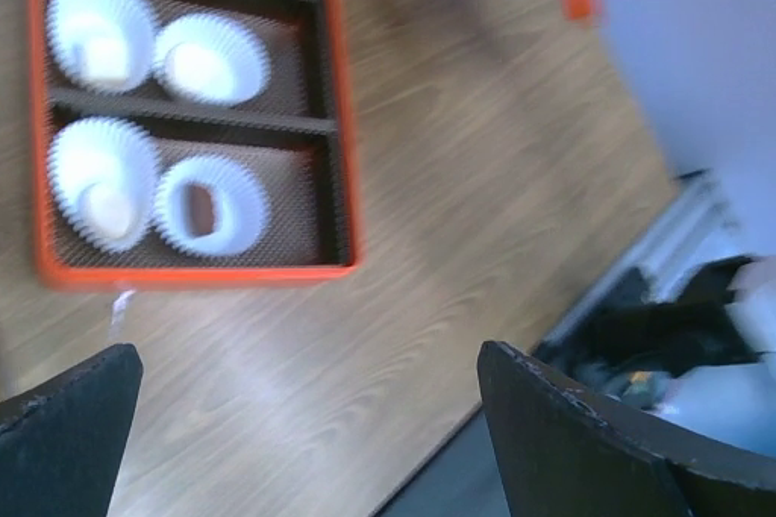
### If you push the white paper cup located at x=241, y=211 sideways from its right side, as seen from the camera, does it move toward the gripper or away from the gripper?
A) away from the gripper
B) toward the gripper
A

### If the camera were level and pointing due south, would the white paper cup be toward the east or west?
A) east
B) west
A

